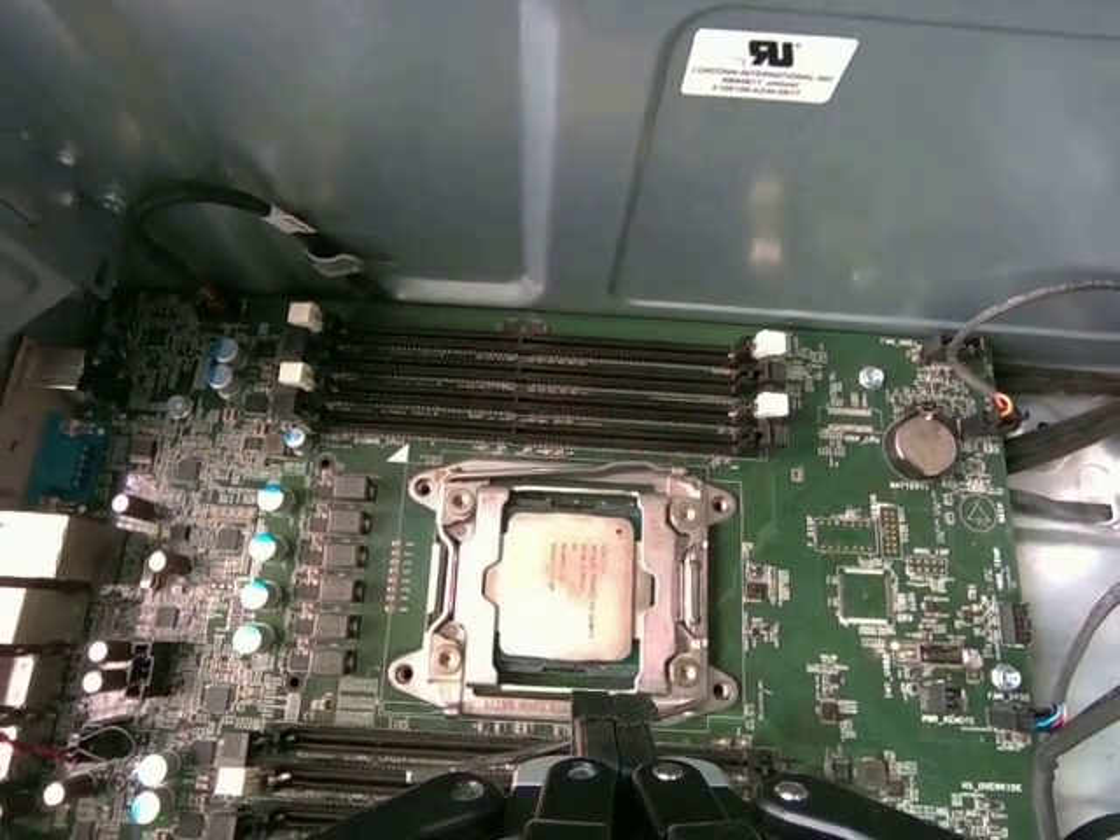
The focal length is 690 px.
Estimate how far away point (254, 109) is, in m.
0.16
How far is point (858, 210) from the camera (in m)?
0.18
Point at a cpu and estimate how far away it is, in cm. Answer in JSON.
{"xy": [562, 581], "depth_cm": 20.5}
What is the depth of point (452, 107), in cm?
15.3
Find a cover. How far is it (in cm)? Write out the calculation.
Pixel: (674, 569)
Endpoints: (560, 715), (568, 464)
Span in the image = sqrt((568 - 560)^2 + (715 - 464)^2) = 251 px
Actual span ≈ 7.4 cm
Distance = focal length * actual span / span in the image = 690 * 7.4 / 251 = 20.3 cm
